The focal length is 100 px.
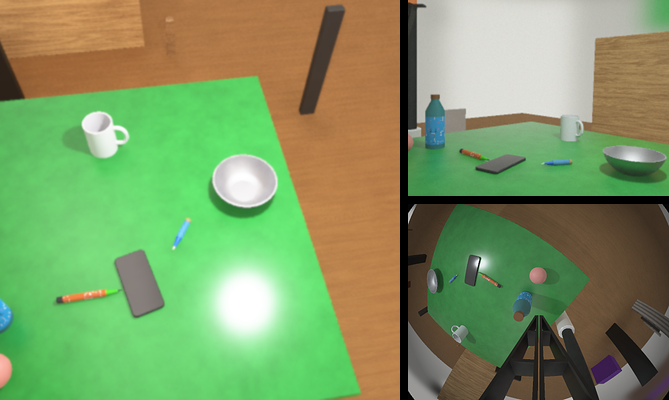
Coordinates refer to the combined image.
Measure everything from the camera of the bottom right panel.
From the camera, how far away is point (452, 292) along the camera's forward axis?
0.423 meters

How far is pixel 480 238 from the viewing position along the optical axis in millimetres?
332

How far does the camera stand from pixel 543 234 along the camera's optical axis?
851 mm

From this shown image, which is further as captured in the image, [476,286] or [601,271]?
[601,271]

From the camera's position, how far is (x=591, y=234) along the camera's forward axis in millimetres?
819

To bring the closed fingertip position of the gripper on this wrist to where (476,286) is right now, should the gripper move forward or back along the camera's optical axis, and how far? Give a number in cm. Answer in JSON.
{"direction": "forward", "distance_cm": 31.1}

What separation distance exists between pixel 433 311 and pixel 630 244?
242.9cm

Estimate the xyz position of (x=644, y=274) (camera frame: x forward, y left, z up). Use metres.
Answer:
(0.937, -1.867, 0.488)

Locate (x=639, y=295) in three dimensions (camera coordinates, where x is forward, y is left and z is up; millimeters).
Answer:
(1083, -1809, 114)

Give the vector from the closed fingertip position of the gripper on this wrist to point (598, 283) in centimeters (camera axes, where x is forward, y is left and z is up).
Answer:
(92.8, -73.2, 25.4)

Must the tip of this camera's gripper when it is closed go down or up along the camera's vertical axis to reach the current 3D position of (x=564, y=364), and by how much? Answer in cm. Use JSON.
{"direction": "down", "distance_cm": 1.6}

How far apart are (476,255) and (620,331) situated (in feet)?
5.916

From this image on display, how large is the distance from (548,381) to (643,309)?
2569mm

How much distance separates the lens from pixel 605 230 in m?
0.779

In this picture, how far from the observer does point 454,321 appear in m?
0.497

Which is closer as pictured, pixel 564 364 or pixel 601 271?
pixel 564 364

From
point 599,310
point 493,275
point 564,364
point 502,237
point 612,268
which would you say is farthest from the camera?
point 599,310

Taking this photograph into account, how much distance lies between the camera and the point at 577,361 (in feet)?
0.900

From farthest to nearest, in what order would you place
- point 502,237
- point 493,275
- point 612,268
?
point 612,268 > point 493,275 > point 502,237

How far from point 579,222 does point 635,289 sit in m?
1.338

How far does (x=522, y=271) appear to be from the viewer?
39.7cm

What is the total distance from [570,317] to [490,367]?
166.2 cm

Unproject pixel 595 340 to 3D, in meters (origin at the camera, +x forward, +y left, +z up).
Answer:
(1.377, -0.958, -0.649)

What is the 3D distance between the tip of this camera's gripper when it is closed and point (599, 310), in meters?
1.357

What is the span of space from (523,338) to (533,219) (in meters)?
1.150

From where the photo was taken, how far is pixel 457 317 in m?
0.485
